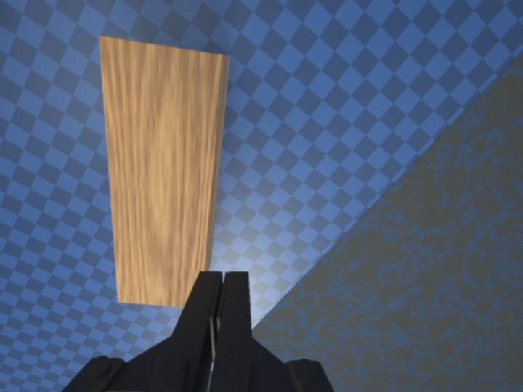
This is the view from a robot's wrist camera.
which is nearer, the spot at [69, 225] or the block at [162, 164]
=> Looks like the block at [162, 164].
distance from the spot at [57, 344] to the block at [162, 164], in inches? Round it.
=> Somewhere around 8 in.
Can you estimate how far the spot at [199, 252] is from the spot at [81, 291], in inches? Round it.
=> Estimated: 5 in.
What's the depth to the spot at [199, 252], in inches? Round it.
=> I'd say 6 in.
Along the viewing direction, how far away is the spot at [486, 13], in inches? Round it.
=> Roughly 6 in.
Give the depth of the spot at [111, 35] relative to the camera. I need it in inches. Round it.
=> Depth: 6 in.
